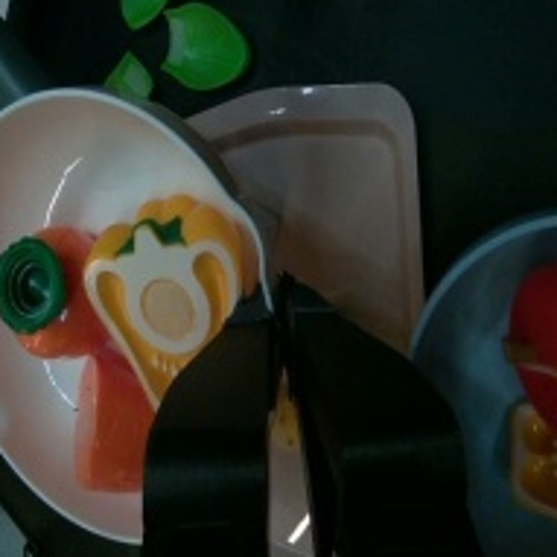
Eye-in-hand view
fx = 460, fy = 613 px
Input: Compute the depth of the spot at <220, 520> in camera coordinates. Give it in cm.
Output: About 7.2 cm.
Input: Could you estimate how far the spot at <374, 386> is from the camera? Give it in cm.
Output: About 8.4 cm.
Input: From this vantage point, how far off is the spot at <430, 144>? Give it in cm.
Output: About 20.9 cm.
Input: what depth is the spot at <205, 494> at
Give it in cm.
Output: About 7.1 cm.
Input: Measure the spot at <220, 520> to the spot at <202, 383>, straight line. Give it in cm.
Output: About 2.0 cm.
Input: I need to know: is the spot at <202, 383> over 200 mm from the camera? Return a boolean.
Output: False
